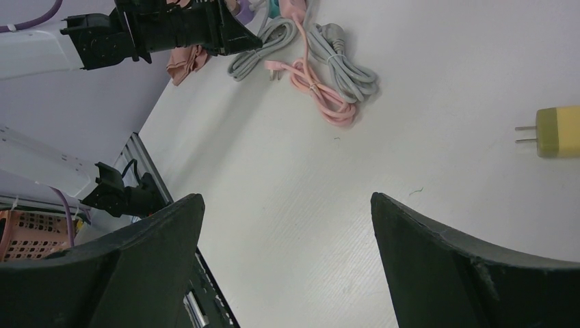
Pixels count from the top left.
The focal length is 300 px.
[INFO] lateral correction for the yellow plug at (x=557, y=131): 23 centimeters to the right
